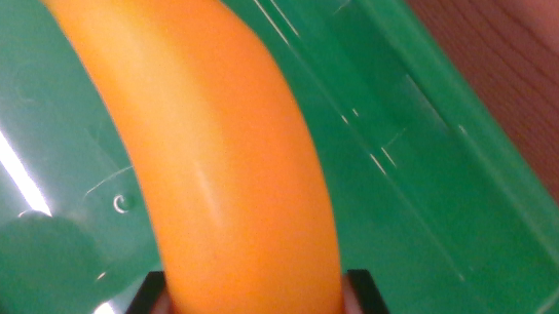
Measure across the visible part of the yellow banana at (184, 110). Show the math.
True span: about 3.5 cm
Edge pixels: (125, 145), (271, 59)
Apparent span = sqrt((271 - 125)^2 + (145 - 59)^2) = 169 px
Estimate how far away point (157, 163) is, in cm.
11.8
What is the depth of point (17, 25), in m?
0.31
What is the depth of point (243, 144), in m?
0.12
